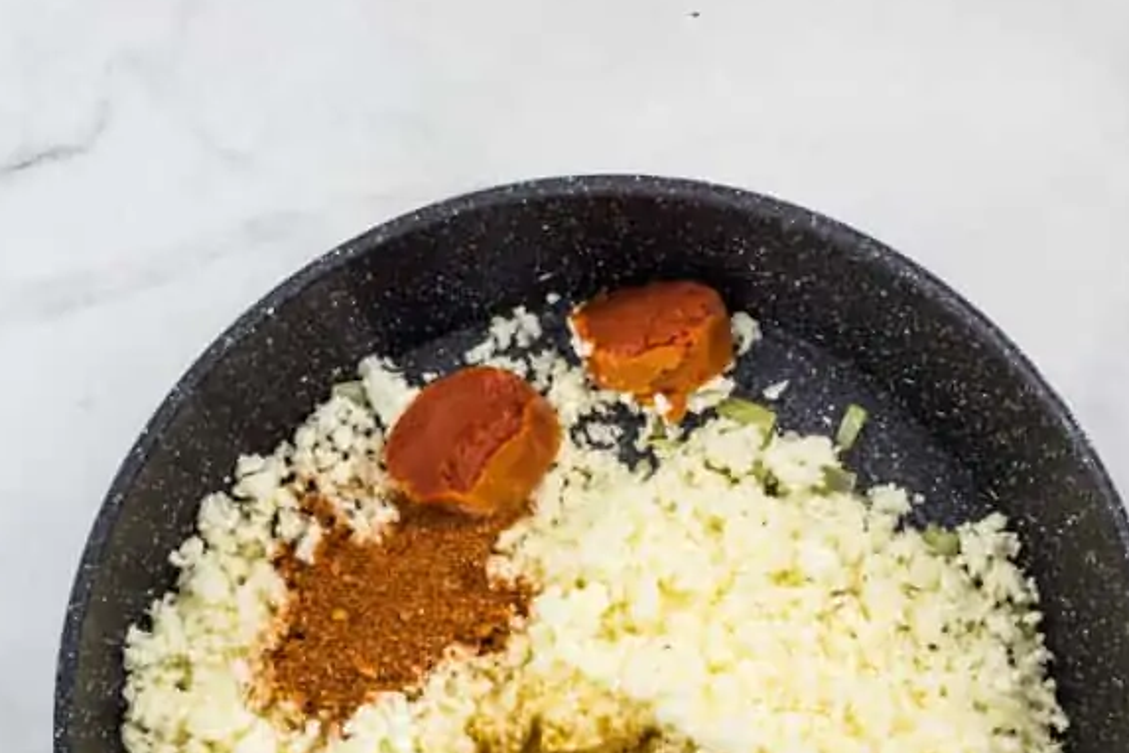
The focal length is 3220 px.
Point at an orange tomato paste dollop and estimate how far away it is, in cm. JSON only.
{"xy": [473, 442], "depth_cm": 78.6}
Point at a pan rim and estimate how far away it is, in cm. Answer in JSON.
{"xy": [877, 263], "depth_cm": 78.6}
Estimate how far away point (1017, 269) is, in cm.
86.1
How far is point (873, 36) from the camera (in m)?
0.87
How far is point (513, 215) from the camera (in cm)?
79.2
